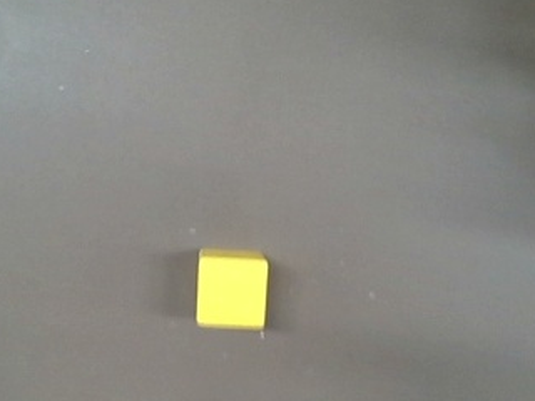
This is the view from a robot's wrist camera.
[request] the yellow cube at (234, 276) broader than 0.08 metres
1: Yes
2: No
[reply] 2
